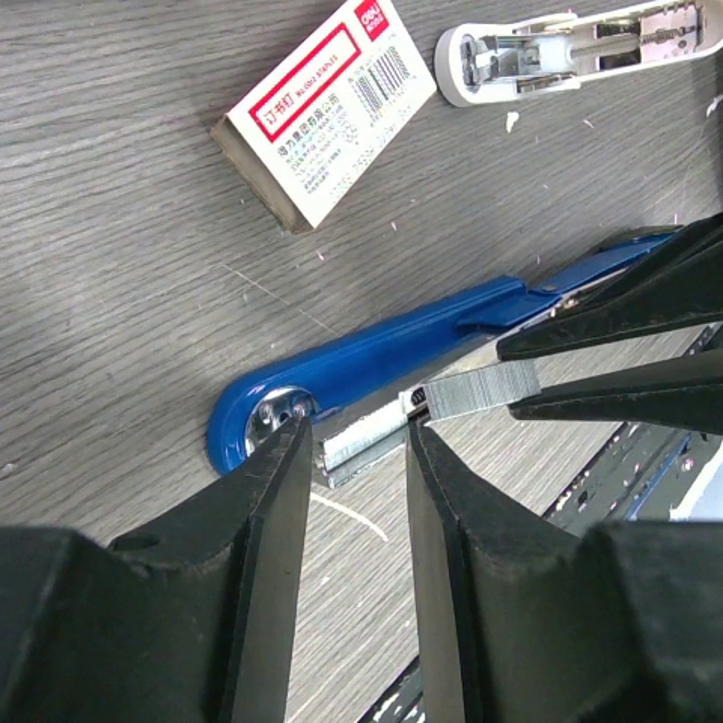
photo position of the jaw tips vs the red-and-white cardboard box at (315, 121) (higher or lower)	lower
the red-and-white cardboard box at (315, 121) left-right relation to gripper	left
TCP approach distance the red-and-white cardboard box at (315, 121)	0.072 m
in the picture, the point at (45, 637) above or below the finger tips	below
